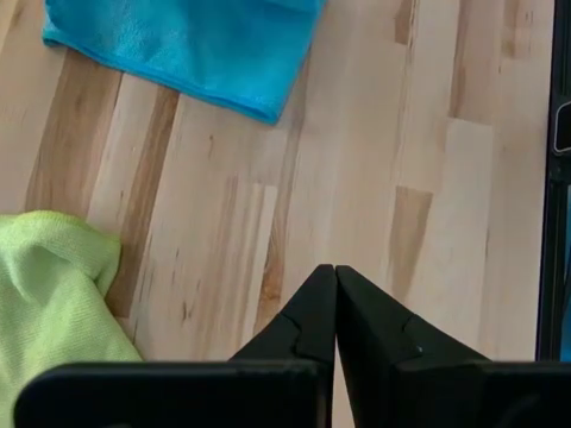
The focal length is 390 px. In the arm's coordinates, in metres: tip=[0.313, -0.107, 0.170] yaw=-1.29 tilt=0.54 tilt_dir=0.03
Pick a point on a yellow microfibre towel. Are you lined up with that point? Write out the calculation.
Yellow microfibre towel: pixel (18, 271)
Spot straight below the gripper: (283, 285)
Gap right in the picture: about -0.170 m
Gap up in the picture: about 0.009 m
Picture right, in the arm's axes = (cos(yaw), sin(yaw)) = (cos(-1.29), sin(-1.29)) = (0.277, -0.961)
Picture up, in the arm's axes = (-sin(yaw), cos(yaw)) = (0.961, 0.277)
Move = gap right * picture right + gap up * picture up = -0.170 * (0.277, -0.961) + 0.009 * (0.961, 0.277) = (-0.038, 0.166) m
Target = tip + move = (0.313, -0.107) + (-0.038, 0.166) = (0.275, 0.059) m
Length of the move = sqrt((-0.038)^2 + 0.166^2) = 0.170 m
Lined up (within 0.02 m)? 0.170 >= 0.02, so no
